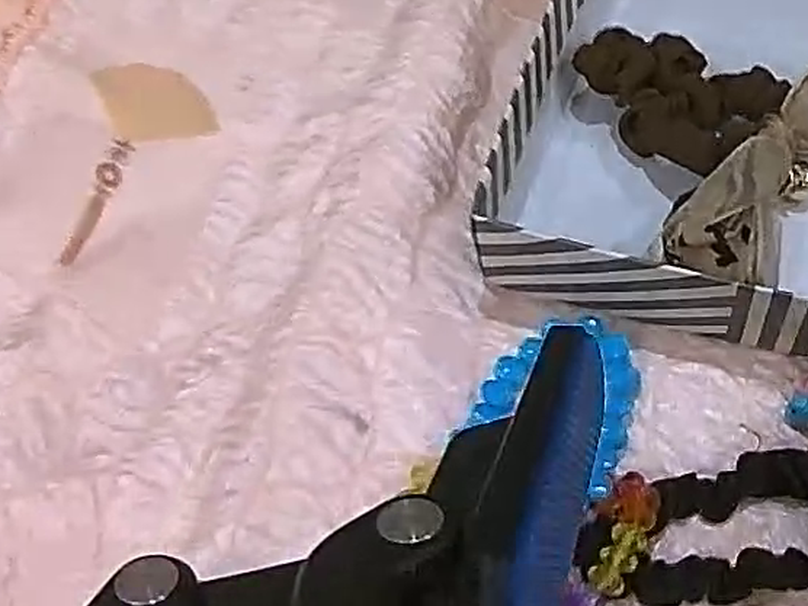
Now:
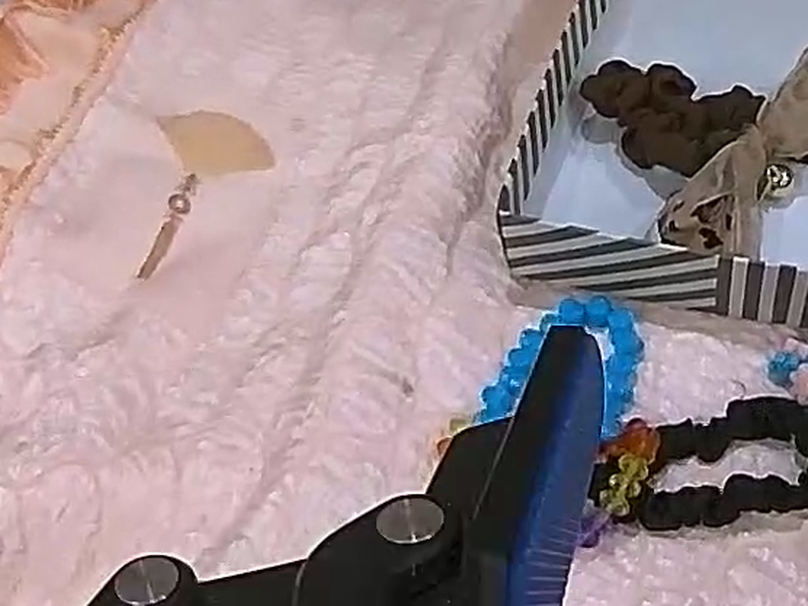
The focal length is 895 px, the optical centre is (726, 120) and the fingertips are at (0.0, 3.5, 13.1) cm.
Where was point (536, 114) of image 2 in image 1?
[522, 90]
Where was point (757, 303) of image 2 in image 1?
[777, 333]
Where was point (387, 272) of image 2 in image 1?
[339, 278]
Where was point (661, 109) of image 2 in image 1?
[668, 90]
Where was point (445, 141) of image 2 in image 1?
[412, 116]
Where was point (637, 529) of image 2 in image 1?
[631, 605]
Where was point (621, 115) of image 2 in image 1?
[620, 93]
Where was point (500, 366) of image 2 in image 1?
[477, 391]
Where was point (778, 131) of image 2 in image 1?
[805, 124]
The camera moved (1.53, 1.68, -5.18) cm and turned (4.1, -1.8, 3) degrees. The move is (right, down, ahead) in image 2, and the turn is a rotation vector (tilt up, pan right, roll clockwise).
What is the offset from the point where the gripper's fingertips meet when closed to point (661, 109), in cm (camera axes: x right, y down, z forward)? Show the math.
Match in image 1: (668, 90)
Lens distortion: small
Without the rotation = (668, 90) rotated by (-4.1, 1.8, -3) degrees = (696, 156)
Parallax in y = 156 - 109 = 47 px
Pixels from centre = 156 - 120 = 36 px
Depth = (focal length · move down - pixels from centre · move ahead) / parallax = (895 · 1.68 - 36 · (-5.18)) / 47 = (1503.6 - (-186.48)) / 47 = 1690.08 / 47 = 36.0 cm
Right of the camera = (x - centre x) · depth / focal length = (661 - 726) · 36.0 / 895 = -2.6 cm
Down from the camera = (y - centre y) · depth / focal length = (109 - 120) · 36.0 / 895 = -0.4 cm
Offset = (right, down, depth) - fingertips = (-2.6, -0.4, 36.0) - (0.0, 3.5, 13.1) = (-2.6, -3.9, 22.9) cm
Between the fingers? no
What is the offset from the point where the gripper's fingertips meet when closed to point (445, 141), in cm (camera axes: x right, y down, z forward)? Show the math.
Match in image 1: (412, 116)
Lens distortion: small
Without the rotation = (412, 116) rotated by (-4.1, 1.8, -3) degrees = (444, 195)
Parallax in y = 195 - 141 = 54 px
Pixels from centre = 195 - 120 = 75 px
Depth = (focal length · move down - pixels from centre · move ahead) / parallax = (895 · 1.68 - 75 · (-5.18)) / 54 = (1503.6 - (-388.5)) / 54 = 1892.1 / 54 = 35.0 cm
Right of the camera ≈ -11.4 cm
Down from the camera ≈ 0.9 cm
Offset = (right, down, depth) - fingertips = (-11.4, 0.9, 35.0) - (0.0, 3.5, 13.1) = (-11.4, -2.6, 21.9) cm
Between the fingers? no
